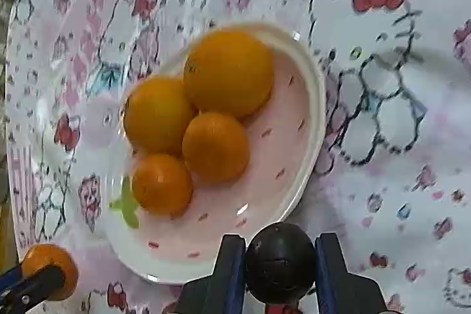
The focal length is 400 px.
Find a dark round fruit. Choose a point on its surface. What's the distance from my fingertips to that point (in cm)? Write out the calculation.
Where the fingertips would meet: pixel (283, 257), depth ≈ 12.9 cm
Dark round fruit: pixel (279, 258), depth ≈ 11.2 cm
Ahead = object depth − fingertip depth = 11.2 − 12.9 = -1.7 cm
Right of the fingertips ≈ -0.1 cm
Down from the fingertips ≈ -0.5 cm
Total distance = √(ahead² + right² + down²) = √((-1.7)² + (-0.1)² + (-0.5)²) = 1.8 cm
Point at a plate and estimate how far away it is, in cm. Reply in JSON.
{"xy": [174, 252], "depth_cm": 25.8}
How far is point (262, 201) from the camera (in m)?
0.249
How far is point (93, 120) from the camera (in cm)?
36.4
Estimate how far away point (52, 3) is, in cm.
48.4
